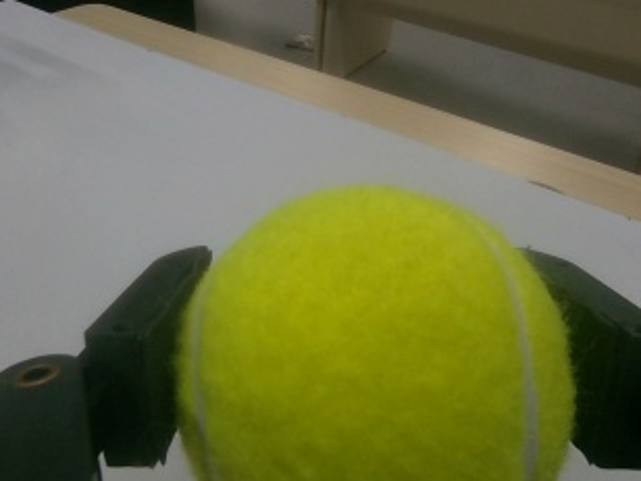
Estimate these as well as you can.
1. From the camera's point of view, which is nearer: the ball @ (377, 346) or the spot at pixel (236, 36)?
I'd say the ball @ (377, 346).
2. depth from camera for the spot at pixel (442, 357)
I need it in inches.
That's 2.4 inches.
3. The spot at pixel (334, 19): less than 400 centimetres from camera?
Yes.
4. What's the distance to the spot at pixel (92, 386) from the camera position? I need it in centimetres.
Close to 6.8 centimetres.
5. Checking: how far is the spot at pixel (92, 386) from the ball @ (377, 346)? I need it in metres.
Straight line: 0.044 metres.
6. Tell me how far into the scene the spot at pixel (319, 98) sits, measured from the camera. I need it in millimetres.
Close to 404 millimetres.
